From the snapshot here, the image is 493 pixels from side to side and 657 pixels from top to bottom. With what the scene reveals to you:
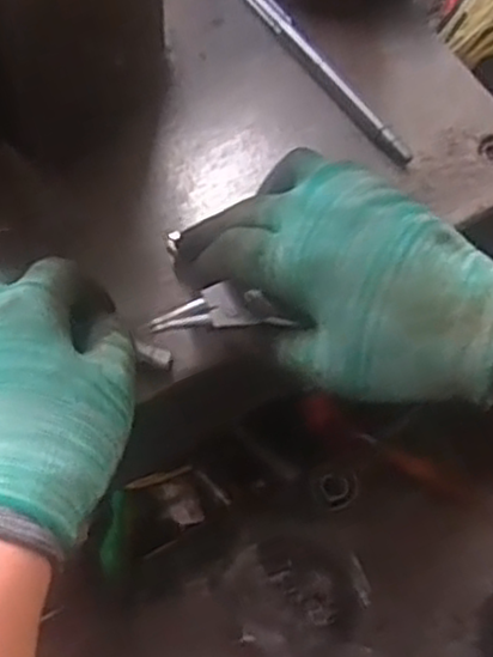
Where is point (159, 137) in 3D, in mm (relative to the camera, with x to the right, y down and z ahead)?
(-51, -109, 498)

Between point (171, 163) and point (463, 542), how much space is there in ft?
1.801

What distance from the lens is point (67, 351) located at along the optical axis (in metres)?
0.356

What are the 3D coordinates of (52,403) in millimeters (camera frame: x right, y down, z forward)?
(-79, 31, 338)

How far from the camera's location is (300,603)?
0.786 meters

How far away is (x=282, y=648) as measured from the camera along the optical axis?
2.464ft

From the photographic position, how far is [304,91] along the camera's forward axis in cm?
52.1

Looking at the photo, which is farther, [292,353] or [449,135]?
[449,135]

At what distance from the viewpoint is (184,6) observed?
536mm

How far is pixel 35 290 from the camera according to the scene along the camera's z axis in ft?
1.210

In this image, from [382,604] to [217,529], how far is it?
0.571 ft

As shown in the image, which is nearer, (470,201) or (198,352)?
(198,352)

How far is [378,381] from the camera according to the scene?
0.395 meters

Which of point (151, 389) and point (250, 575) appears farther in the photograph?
point (250, 575)

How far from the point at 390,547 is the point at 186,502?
0.676 feet

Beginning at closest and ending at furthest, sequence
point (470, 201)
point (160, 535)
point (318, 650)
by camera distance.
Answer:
point (470, 201), point (318, 650), point (160, 535)

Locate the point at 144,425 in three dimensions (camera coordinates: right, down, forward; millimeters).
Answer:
(-101, 96, 823)

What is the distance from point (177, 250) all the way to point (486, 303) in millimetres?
163

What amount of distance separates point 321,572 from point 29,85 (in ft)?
1.802

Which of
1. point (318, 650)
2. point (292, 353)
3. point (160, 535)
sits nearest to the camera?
point (292, 353)

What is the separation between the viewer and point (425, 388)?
1.286 ft

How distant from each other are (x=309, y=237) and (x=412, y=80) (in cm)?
18.1

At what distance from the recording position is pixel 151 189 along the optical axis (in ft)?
1.609
